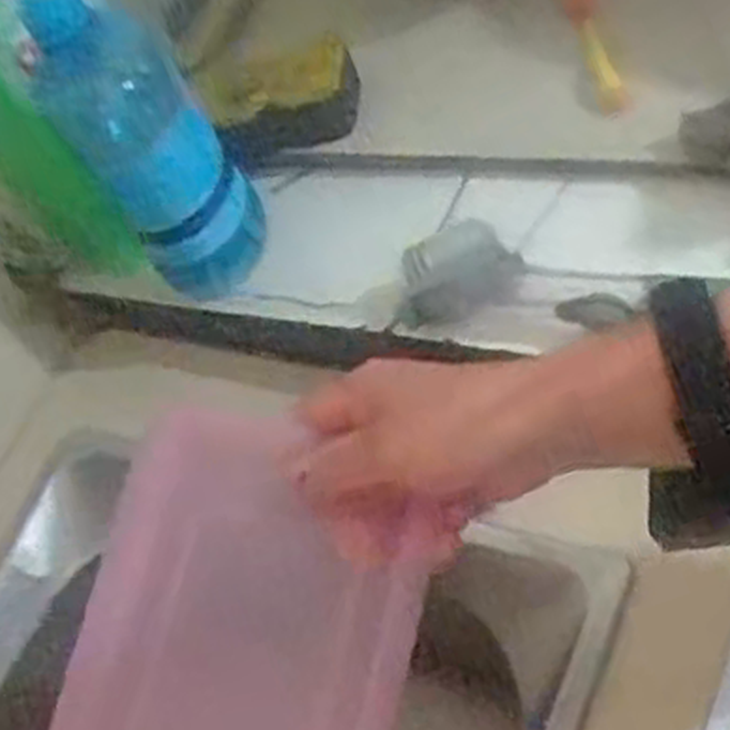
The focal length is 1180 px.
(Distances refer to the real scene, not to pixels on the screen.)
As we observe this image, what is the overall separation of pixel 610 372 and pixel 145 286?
0.457 m

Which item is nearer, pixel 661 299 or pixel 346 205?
pixel 661 299

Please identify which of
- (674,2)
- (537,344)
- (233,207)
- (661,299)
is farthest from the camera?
(674,2)

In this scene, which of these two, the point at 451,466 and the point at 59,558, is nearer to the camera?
the point at 451,466

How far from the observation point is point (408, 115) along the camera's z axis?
83.8cm

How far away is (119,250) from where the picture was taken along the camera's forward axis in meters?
0.822

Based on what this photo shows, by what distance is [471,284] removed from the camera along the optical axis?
0.668m

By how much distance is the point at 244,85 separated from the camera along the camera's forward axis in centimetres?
80.4

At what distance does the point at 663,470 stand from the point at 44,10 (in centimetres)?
44.8

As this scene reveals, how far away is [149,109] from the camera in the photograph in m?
0.740

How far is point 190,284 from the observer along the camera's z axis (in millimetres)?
799

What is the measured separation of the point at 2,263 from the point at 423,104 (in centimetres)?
31.4

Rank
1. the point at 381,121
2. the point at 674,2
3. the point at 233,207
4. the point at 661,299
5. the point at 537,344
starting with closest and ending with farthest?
the point at 661,299, the point at 537,344, the point at 233,207, the point at 381,121, the point at 674,2

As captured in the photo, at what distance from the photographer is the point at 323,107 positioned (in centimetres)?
81.7

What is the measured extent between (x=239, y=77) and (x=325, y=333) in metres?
0.200

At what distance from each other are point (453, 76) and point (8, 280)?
34.4cm

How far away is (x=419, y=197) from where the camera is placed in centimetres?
81.8

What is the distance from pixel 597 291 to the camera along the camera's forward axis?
0.647 meters

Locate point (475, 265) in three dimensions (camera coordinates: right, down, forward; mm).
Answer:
(62, -56, 669)

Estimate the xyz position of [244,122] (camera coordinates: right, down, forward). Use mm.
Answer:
(-83, -166, 820)

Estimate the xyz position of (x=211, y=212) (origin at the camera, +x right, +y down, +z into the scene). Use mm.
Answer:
(-98, -96, 757)

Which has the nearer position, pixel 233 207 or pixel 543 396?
pixel 543 396

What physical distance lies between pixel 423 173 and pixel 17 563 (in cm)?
38.1
